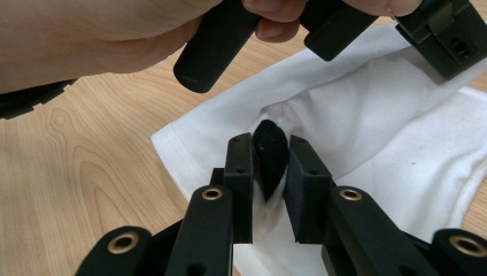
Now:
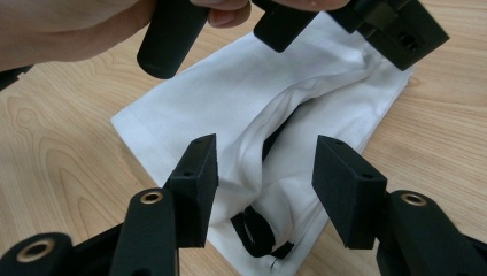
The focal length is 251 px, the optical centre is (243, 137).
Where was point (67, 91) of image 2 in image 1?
[102, 94]
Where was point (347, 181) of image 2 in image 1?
on the gripper
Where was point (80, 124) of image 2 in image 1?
[117, 135]
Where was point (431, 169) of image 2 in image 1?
out of view
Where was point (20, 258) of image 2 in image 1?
on the gripper
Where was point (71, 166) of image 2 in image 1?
[107, 185]
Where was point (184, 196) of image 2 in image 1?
on the gripper
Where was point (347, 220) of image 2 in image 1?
on the gripper
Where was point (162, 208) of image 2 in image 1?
on the gripper
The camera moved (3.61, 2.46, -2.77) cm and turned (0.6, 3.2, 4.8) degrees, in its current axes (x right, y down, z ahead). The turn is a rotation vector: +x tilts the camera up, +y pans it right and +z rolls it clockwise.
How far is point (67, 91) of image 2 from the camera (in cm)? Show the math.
Match in image 1: (102, 94)
Lens distortion: small
Corrected for the turn = (102, 94) rotated by (-0.6, -3.2, -4.8) degrees = (80, 108)
Shift in y = 108 - 91 = 17 px
Pixels from centre = 108 - 137 = -29 px
Depth = (focal length * move down - pixels from centre * move ahead) / shift = (251 * 2.46 - (-29) * (-2.77)) / 17 = (617.46 - 80.33) / 17 = 537.13 / 17 = 31.6 cm
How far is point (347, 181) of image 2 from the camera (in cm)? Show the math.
Match in image 1: it moves with the camera, so can't triangulate
Depth ≈ 7.5 cm
